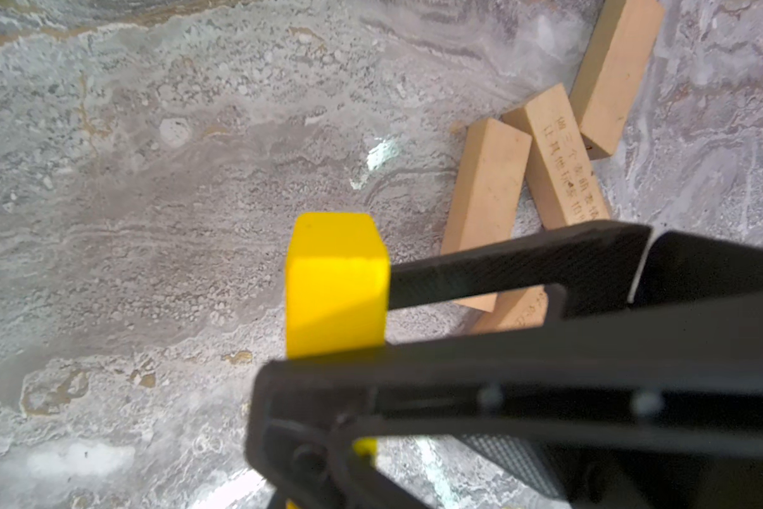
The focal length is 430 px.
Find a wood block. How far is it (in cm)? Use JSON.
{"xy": [610, 73], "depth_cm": 19.9}
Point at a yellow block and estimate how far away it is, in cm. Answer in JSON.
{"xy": [335, 252], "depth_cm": 5.8}
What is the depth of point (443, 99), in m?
0.19
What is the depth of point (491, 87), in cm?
19.6
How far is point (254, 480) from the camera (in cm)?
17.1
